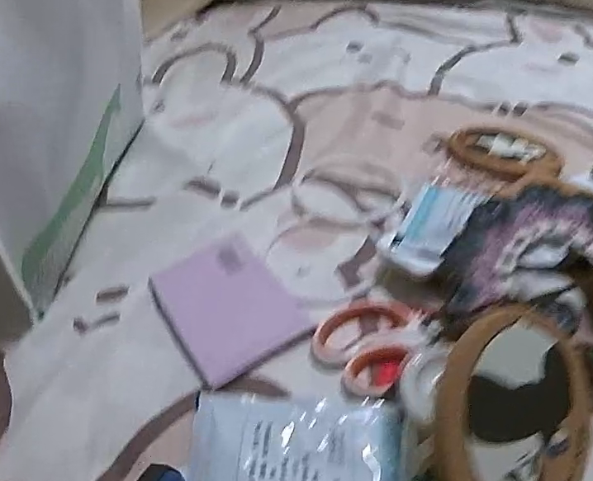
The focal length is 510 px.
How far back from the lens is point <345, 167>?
The camera is 397 mm from point <345, 167>.
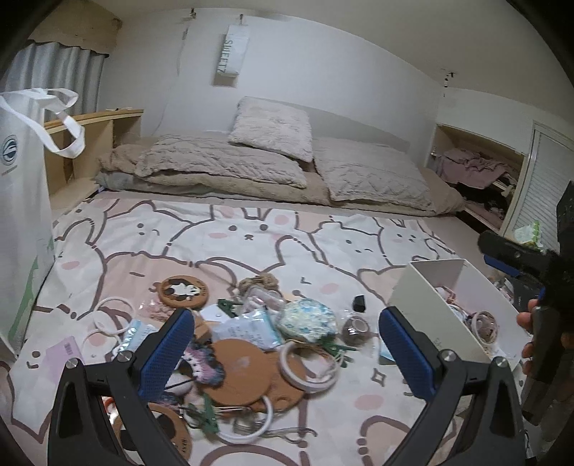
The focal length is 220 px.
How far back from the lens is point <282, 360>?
The camera is 275 mm from point <282, 360>.
